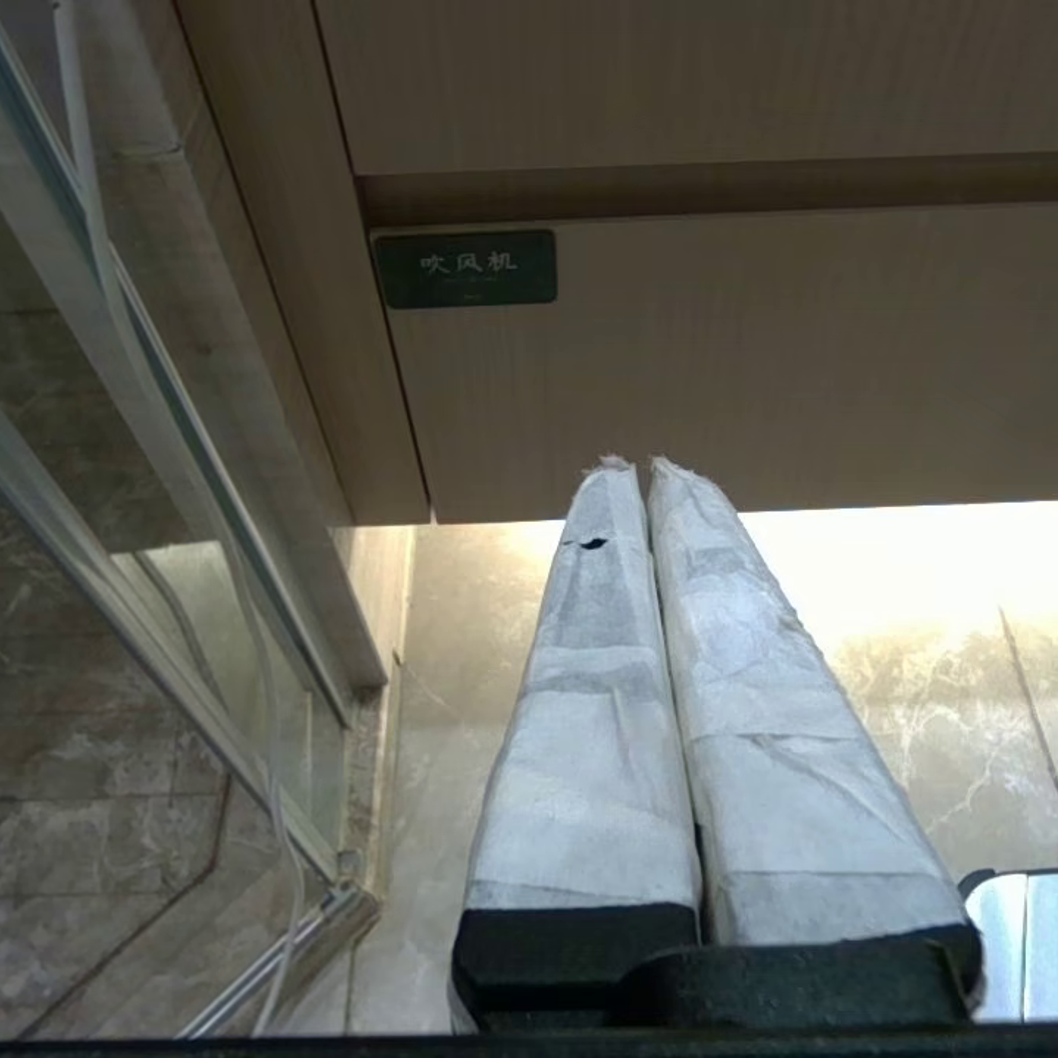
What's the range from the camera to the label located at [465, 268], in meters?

Estimated at 0.550 meters.

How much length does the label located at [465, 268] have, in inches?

I make the label located at [465, 268] about 4.1 inches.

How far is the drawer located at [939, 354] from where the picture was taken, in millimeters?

The depth is 615 millimeters.

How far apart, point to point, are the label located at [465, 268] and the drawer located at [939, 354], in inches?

I'd say 12.3 inches.

